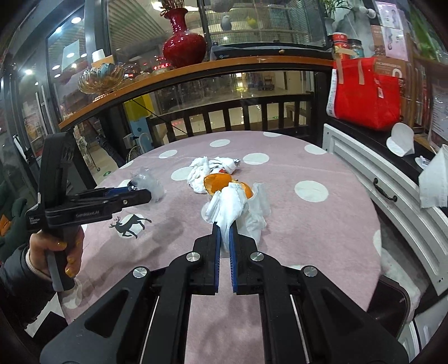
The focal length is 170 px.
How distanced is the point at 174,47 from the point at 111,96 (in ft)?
1.331

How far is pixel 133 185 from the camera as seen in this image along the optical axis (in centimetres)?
21.7

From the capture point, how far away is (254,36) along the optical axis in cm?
61.5

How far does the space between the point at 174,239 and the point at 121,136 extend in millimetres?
1010

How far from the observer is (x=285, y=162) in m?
0.412

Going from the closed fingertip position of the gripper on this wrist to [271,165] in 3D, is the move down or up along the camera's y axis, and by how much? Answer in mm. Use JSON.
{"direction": "up", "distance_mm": 74}

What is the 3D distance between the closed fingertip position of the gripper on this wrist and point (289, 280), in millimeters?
69

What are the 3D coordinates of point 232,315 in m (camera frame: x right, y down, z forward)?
(0.008, 0.154, 0.155)

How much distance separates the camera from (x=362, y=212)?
0.763ft

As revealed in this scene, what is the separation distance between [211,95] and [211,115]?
0.155 m

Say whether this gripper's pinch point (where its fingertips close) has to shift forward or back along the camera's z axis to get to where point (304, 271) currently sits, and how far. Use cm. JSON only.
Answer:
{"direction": "back", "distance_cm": 6.4}

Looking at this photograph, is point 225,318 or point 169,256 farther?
point 169,256

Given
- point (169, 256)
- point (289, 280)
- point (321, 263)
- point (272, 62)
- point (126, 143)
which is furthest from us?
point (126, 143)

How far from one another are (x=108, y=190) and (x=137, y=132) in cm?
110.8

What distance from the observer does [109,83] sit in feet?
1.827

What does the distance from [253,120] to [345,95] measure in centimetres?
79.3

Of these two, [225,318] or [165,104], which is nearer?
[225,318]

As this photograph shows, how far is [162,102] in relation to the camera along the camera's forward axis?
1177 millimetres

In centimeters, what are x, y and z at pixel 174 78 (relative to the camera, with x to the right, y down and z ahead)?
(-17.4, -35.7, 50.0)

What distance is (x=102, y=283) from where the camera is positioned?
0.639 ft

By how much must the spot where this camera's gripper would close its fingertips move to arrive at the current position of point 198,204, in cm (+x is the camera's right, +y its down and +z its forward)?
(-5.3, 0.8, 20.6)

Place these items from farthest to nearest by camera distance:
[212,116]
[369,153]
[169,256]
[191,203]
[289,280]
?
[212,116] > [369,153] > [191,203] > [169,256] > [289,280]

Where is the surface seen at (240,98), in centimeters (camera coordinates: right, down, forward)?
(11.1, -59.9, 113.2)

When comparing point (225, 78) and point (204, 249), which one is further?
point (225, 78)

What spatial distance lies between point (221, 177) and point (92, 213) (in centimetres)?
22.2

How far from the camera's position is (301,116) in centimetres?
122.0

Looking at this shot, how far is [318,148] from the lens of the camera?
45.1 centimetres
